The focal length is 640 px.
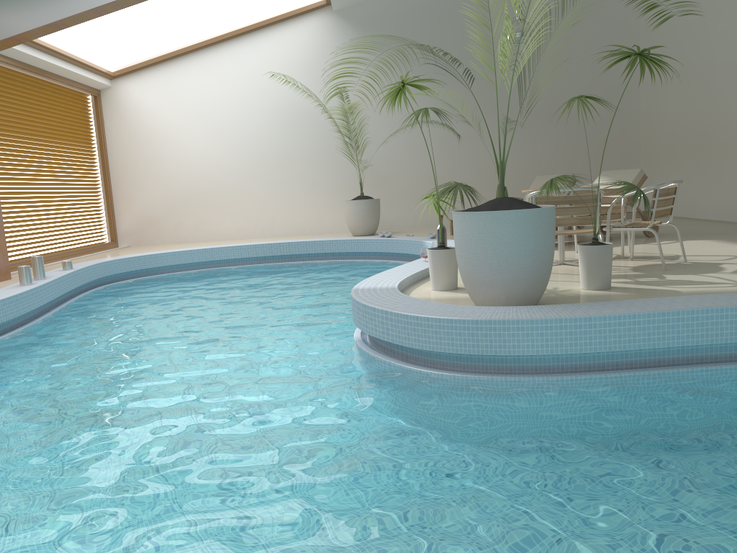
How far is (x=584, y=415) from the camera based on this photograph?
2.91 meters

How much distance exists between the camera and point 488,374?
3587 mm

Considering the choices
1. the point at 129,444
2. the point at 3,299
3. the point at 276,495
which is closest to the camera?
the point at 276,495

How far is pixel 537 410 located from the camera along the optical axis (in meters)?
3.02

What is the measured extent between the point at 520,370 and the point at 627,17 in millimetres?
10647

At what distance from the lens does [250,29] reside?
1185 cm

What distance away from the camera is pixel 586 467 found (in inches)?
94.1

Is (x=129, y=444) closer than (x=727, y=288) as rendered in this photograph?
Yes

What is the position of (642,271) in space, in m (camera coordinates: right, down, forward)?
(2.29, -0.05, 5.35)

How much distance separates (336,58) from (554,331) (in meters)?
9.78

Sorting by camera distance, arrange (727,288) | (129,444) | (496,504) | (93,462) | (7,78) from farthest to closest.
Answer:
(7,78) → (727,288) → (129,444) → (93,462) → (496,504)

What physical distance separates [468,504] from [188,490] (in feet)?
3.44

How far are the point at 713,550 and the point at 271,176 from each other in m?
11.2

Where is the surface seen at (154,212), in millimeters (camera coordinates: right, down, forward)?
(-4175, -1256, 12446)

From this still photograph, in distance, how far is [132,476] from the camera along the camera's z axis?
2570 mm

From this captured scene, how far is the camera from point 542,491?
223 cm

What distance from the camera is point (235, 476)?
2509 mm

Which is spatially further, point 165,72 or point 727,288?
point 165,72

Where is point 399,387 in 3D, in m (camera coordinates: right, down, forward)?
(0.17, 0.61, 3.48)

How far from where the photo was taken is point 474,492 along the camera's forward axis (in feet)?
7.41

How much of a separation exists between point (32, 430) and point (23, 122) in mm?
8305

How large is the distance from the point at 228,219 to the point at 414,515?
10902 mm

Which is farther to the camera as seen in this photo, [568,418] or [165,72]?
[165,72]
